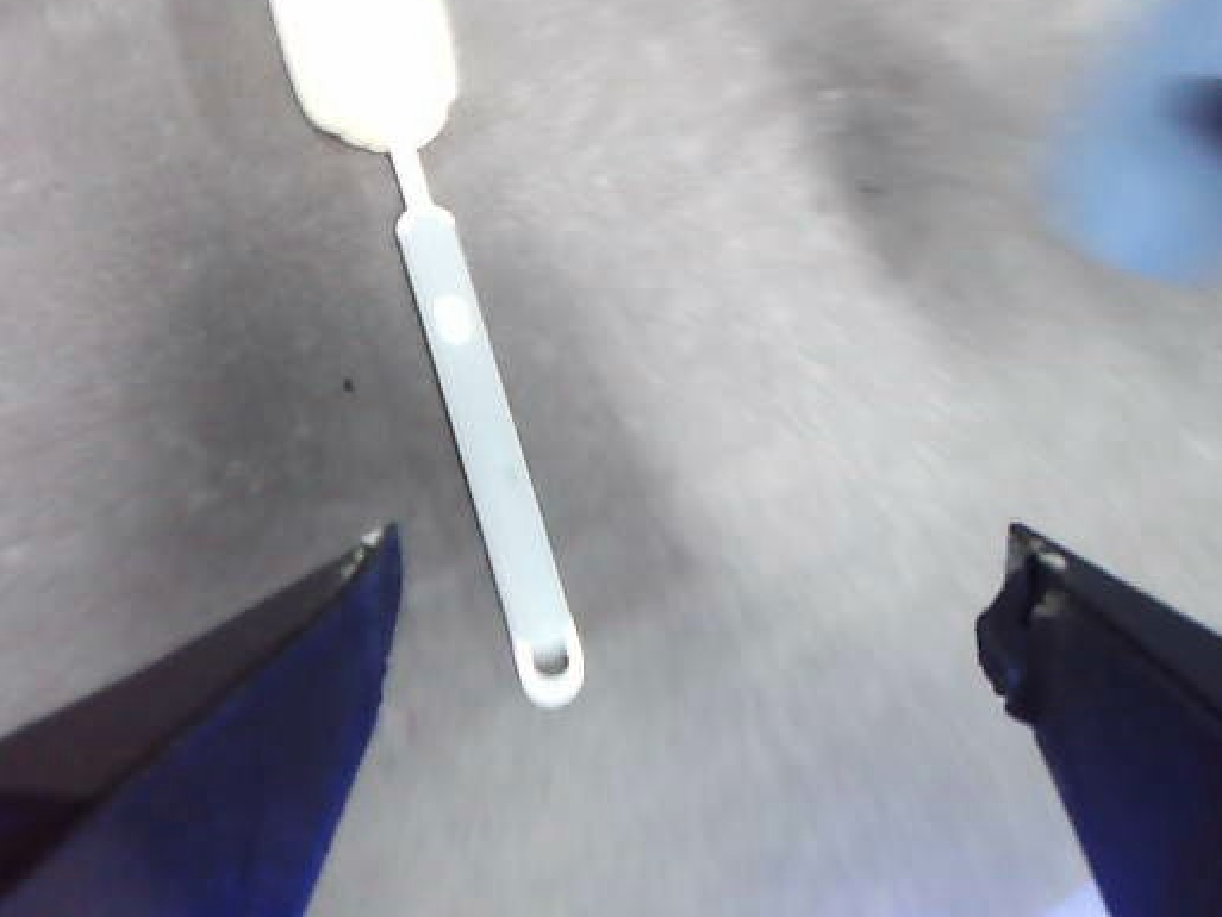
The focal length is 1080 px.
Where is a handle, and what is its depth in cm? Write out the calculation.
Position in the image: (544, 637)
Endpoints: (422, 202), (561, 703)
Apparent size = sqrt((561 - 422)**2 + (703 - 202)**2) = 520 px
Actual size ~ 16.8 cm
Distance from the camera = focal length * actual size / apparent size = 1080 * 16.8 / 520 = 34.9 cm
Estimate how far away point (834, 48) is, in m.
0.47
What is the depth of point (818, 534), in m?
0.37
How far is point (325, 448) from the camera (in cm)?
34.2
